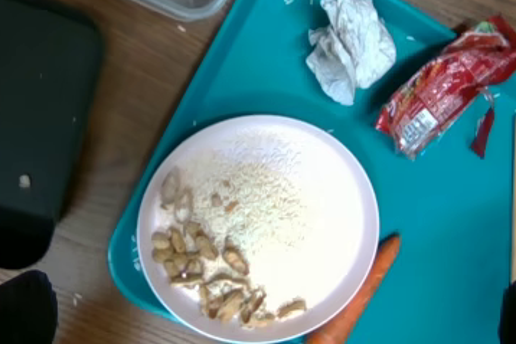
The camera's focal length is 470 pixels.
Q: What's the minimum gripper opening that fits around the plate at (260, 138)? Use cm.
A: ~18.6 cm.
